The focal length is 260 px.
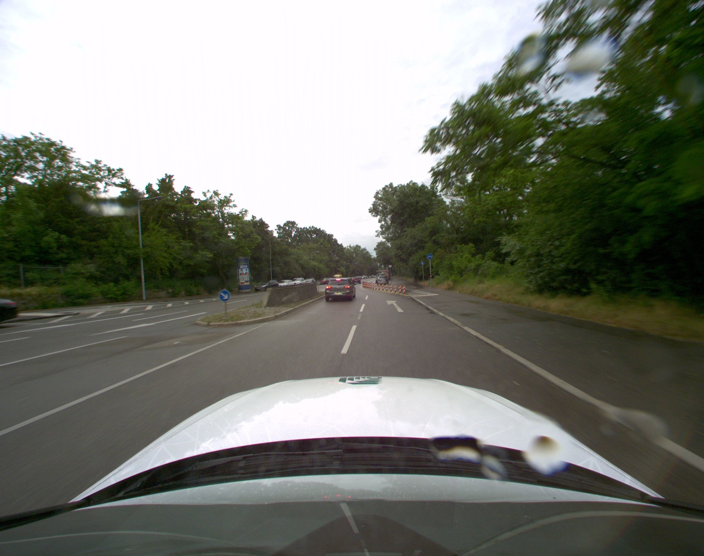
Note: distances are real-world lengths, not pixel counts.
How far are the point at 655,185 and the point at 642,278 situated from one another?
3715 mm

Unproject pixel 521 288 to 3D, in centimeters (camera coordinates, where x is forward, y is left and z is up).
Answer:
(1183, -737, -53)

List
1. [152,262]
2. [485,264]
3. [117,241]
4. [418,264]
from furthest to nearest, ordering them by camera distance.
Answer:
[418,264], [152,262], [117,241], [485,264]

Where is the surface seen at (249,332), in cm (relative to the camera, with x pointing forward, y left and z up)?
(770, 315, -163)

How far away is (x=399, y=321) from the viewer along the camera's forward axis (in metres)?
9.01

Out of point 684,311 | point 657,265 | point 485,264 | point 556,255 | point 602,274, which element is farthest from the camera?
point 485,264

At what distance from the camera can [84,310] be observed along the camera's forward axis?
14.6 m

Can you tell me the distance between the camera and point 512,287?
1308 cm

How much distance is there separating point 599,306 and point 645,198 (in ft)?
12.3

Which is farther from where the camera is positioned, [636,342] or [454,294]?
[454,294]

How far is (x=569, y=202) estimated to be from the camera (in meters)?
7.04

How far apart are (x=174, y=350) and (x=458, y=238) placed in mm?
29009

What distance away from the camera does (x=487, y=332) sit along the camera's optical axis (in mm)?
6670

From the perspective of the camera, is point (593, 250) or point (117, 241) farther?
point (117, 241)

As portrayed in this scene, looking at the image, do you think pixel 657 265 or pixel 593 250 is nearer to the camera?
pixel 657 265

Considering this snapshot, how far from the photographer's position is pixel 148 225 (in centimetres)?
2556

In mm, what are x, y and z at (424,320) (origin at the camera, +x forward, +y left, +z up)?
(9174, -2355, -1512)

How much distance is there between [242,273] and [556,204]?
98.2 ft

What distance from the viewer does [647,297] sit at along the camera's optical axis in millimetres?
6992

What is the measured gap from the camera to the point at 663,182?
14.6 ft

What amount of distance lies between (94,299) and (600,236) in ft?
91.2

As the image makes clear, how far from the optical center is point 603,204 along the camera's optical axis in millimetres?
6955

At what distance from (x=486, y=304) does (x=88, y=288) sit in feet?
80.0
